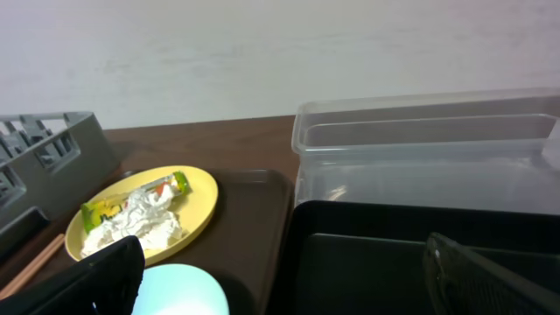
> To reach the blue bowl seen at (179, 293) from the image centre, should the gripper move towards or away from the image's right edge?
away from
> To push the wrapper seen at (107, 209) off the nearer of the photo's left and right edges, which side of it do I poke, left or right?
right
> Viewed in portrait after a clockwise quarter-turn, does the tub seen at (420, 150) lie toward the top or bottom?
bottom
